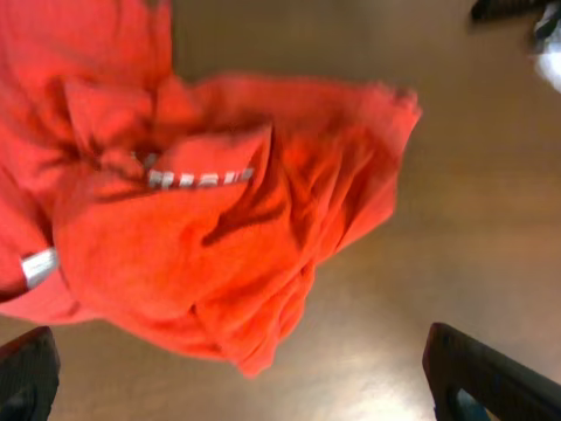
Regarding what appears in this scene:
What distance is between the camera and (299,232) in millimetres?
348

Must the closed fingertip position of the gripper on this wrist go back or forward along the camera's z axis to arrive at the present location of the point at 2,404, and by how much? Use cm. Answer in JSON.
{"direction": "back", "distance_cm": 2.5}

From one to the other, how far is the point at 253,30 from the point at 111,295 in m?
0.29

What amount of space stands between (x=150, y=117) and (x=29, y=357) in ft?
0.93

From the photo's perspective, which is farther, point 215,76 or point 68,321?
point 215,76

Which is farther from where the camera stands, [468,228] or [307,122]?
[468,228]

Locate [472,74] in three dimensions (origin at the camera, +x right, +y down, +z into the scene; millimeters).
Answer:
(244, -174, 507)

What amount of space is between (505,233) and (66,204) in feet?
1.53

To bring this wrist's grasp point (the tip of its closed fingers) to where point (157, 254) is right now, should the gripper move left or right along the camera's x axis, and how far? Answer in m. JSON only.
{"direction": "left", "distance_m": 0.087}

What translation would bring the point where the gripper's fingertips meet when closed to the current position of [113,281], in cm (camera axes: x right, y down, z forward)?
(-11.4, 1.9, 17.8)

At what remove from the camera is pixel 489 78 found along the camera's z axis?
1.694ft

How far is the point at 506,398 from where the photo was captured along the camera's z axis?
7.1 centimetres

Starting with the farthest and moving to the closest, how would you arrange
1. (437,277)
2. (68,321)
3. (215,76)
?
(437,277) → (215,76) → (68,321)

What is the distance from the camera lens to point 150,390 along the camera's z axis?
281 mm

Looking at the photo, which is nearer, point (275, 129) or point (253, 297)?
point (253, 297)

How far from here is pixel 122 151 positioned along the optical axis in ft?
1.00

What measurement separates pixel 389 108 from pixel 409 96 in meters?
0.04

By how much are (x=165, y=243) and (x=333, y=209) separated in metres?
0.16

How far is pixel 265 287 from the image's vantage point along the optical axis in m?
0.33

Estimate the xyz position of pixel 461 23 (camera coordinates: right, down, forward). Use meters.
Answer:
(0.236, -0.246, 0.521)

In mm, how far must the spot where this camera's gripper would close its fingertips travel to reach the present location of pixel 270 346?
242

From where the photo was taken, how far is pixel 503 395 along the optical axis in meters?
0.07

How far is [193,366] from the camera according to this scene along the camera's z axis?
298 millimetres

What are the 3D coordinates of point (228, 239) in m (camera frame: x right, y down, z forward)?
(-0.044, 0.024, 0.317)

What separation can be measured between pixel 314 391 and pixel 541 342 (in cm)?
28.3

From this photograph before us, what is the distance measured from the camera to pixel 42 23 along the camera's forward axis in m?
0.31

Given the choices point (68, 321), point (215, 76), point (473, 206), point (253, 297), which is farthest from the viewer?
point (473, 206)
